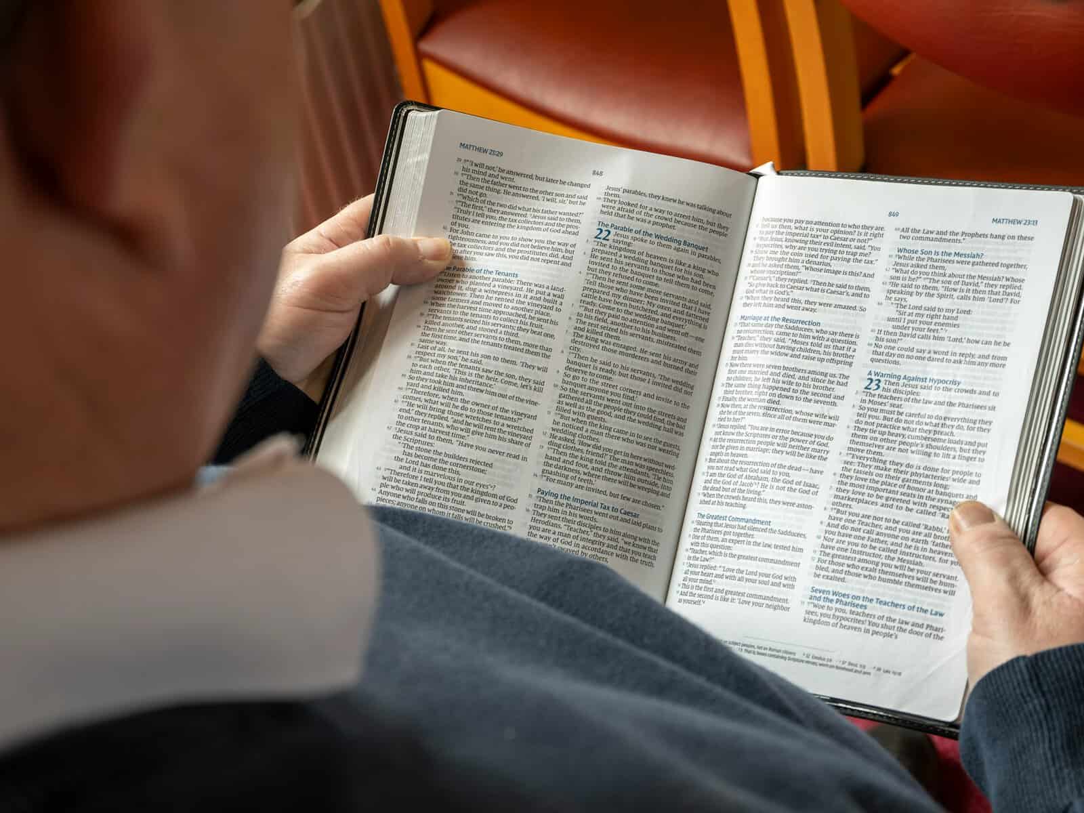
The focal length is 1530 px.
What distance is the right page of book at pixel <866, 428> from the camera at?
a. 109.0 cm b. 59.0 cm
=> b
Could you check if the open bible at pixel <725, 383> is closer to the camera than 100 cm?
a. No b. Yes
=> b
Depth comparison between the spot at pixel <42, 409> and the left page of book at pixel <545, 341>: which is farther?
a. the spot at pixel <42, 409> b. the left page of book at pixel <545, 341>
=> b
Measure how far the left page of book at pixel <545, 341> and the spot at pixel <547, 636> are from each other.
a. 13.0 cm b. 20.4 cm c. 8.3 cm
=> b
